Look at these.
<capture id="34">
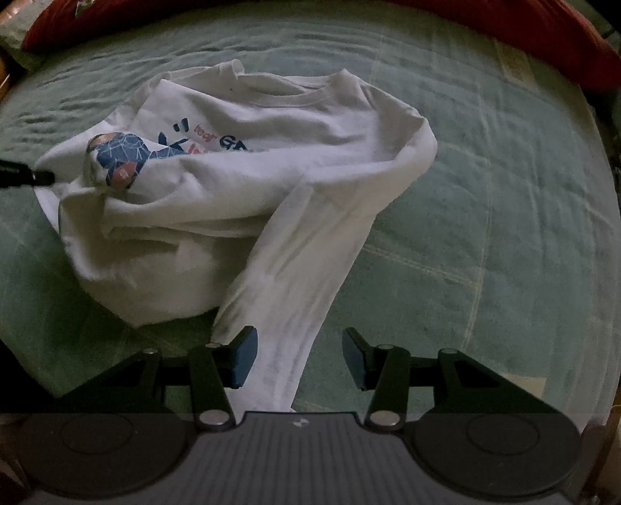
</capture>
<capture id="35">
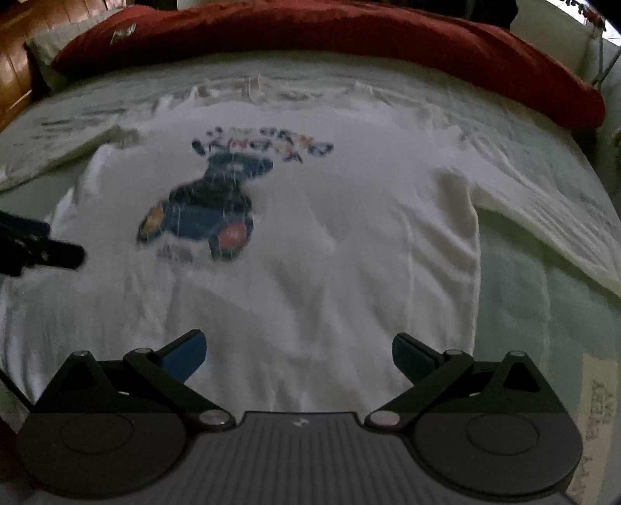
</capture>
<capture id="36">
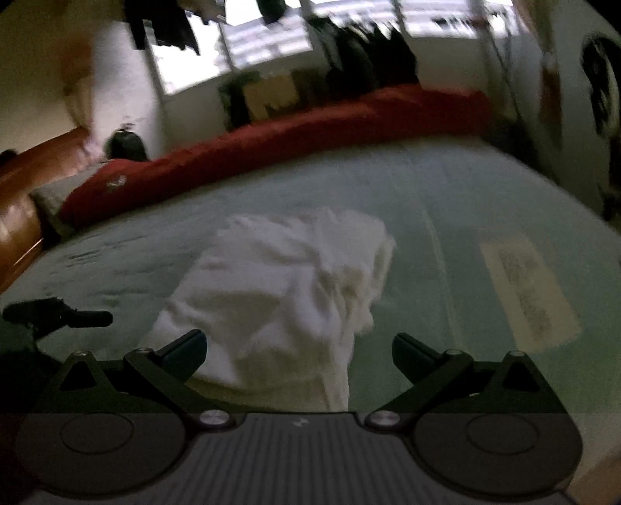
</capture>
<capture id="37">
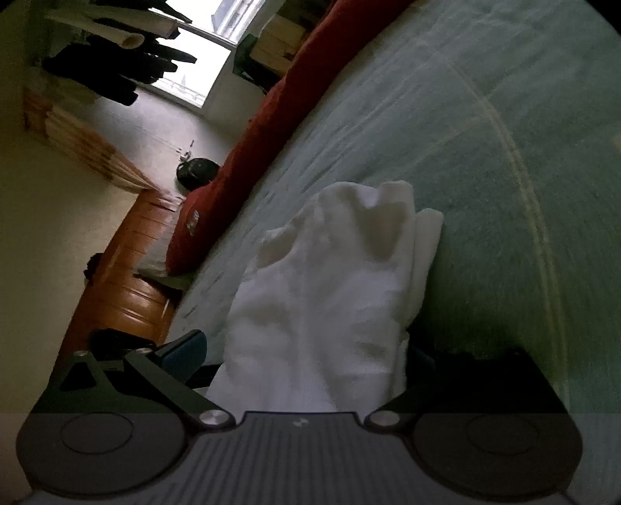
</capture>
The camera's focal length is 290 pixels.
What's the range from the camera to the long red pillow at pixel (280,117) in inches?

26.9

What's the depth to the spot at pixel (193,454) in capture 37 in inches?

1.7

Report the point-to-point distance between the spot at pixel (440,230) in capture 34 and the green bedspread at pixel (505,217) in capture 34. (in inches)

3.4

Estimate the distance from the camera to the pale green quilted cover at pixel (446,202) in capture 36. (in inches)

15.0

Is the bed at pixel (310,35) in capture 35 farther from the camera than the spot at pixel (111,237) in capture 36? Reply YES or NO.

NO

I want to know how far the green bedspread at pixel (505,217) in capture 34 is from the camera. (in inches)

10.1

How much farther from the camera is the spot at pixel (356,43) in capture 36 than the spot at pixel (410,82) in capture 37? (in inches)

45.2

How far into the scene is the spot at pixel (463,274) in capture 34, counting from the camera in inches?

9.9

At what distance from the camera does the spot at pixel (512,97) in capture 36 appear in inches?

52.2

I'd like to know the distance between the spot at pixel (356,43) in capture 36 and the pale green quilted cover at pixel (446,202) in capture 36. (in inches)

63.2

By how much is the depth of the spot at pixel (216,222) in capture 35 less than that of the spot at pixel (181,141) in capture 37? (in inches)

93.5

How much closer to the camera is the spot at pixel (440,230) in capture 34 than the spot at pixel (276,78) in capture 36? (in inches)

56.7

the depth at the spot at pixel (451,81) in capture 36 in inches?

67.3

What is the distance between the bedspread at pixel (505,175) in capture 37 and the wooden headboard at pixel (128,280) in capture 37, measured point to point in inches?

72.2

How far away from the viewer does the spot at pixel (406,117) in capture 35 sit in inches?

11.8

